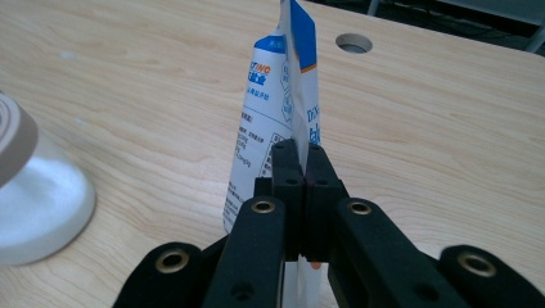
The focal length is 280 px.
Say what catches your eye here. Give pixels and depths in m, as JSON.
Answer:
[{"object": "white-and-blue pouch", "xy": [276, 109], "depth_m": 0.125}]

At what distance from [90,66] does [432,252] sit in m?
0.401

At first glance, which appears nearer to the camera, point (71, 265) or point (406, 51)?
point (71, 265)

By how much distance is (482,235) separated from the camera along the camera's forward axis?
0.709ft

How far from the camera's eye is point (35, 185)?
17.5 cm

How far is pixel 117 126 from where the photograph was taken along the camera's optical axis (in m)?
0.276

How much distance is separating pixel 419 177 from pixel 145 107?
0.905 ft

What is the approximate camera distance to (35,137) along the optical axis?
16.2cm

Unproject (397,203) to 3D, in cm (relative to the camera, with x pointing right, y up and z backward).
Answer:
(10.5, -4.1, -23.2)

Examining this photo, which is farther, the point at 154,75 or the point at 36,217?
the point at 154,75

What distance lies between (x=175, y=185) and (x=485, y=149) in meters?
0.292

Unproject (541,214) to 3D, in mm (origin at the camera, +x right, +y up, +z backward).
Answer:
(221, -50, -228)

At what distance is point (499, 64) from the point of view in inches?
13.82

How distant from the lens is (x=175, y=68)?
0.332m

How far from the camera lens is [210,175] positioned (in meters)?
0.244

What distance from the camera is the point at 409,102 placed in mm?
306

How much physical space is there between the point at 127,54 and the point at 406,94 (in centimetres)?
33.9

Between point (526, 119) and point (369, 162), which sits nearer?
point (369, 162)
